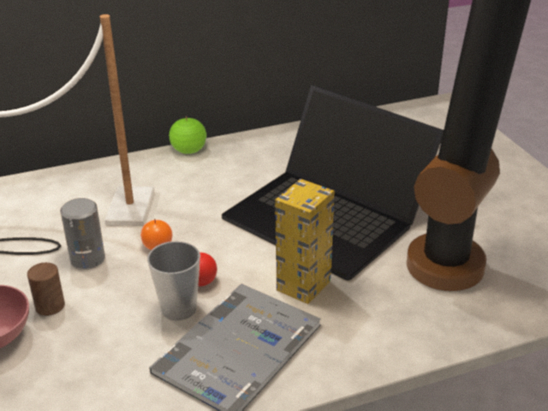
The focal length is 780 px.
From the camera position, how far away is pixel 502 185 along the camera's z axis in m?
1.685

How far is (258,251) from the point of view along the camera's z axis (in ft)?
4.925

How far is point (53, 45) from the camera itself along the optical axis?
169.5 centimetres

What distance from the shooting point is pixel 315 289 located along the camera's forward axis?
1.379 m

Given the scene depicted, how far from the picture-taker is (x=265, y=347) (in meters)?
1.267

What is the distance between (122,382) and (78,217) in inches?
12.72

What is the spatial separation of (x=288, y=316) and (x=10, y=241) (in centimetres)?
58.8

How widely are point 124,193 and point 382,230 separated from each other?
526mm

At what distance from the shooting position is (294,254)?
1.331 meters

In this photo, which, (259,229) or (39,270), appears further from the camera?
(259,229)

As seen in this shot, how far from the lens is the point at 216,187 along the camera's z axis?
168.9cm

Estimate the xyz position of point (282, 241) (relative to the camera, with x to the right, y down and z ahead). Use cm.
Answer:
(1.4, 6.0, 133.3)

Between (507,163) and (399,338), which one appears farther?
(507,163)

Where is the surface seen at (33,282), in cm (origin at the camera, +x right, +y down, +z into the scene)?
(-40.2, 13.0, 131.5)

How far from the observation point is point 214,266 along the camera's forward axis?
4.586 feet

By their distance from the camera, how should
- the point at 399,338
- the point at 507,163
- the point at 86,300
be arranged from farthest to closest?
1. the point at 507,163
2. the point at 86,300
3. the point at 399,338

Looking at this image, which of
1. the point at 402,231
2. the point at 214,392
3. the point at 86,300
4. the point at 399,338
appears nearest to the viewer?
the point at 214,392

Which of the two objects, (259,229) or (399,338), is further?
(259,229)

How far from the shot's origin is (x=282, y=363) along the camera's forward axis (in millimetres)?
1251

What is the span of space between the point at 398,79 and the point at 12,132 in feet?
3.214

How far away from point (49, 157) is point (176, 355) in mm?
770

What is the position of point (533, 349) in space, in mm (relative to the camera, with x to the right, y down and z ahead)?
(432, 240, 1308)

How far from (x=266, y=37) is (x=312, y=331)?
828mm
